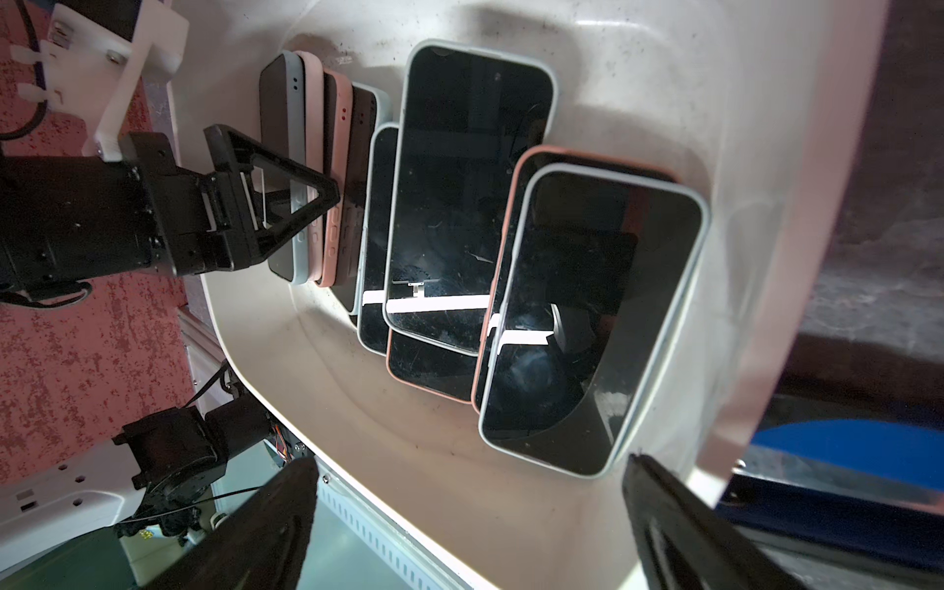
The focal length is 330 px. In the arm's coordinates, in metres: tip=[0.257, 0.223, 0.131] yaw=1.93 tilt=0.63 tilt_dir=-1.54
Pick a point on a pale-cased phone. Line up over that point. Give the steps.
Pale-cased phone: at (591, 317)
Where the gripper would land: (571, 355)
Gap right in the image: about 0.007 m
Gap up in the image: about 0.020 m
Image right, in the arm's axes = (cos(yaw), sin(yaw)) = (cos(1.93), sin(1.93)) = (-0.352, 0.936)
Image up, in the arm's axes = (-sin(yaw), cos(yaw)) = (-0.936, -0.352)
Move = gap right * image right + gap up * image up = 0.007 * (-0.352, 0.936) + 0.020 * (-0.936, -0.352) = (-0.021, 0.000) m
Target = tip + move = (0.257, 0.223) + (-0.021, 0.000) = (0.236, 0.223) m
Length of the move = sqrt((-0.021)^2 + 0.000^2) = 0.021 m
Already lined up (within 0.02 m)? 0.021 >= 0.02, so no
